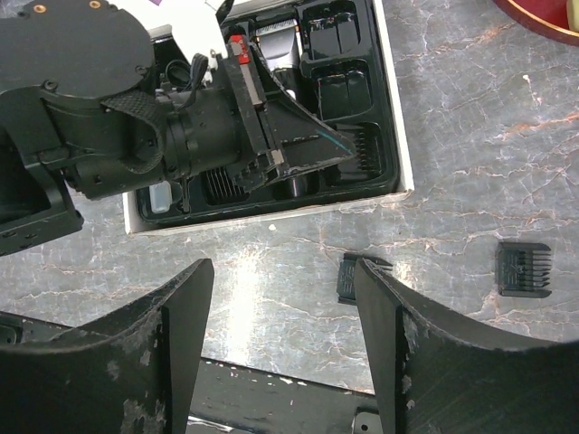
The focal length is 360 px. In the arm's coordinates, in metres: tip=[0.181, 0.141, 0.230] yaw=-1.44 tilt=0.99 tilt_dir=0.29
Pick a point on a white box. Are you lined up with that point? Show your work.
White box: pixel (136, 225)
Going straight down, the gripper lands at: (336, 259)
Error right in the picture ~ -0.191 m
Error up in the picture ~ 0.035 m
Picture right, in the arm's axes = (cos(yaw), sin(yaw)) = (cos(-1.44), sin(-1.44)) = (0.130, -0.991)
Picture up, in the arm's axes = (-sin(yaw), cos(yaw)) = (0.991, 0.130)
Move = error right * picture right + error up * picture up = -0.191 * (0.130, -0.991) + 0.035 * (0.991, 0.130) = (0.010, 0.194) m
New position = tip + move = (0.181, 0.141) + (0.010, 0.194) = (0.191, 0.335) m
Distance to move = sqrt(0.010**2 + 0.194**2) = 0.194 m
Lined up (within 0.02 m)? 0.194 >= 0.02, so no
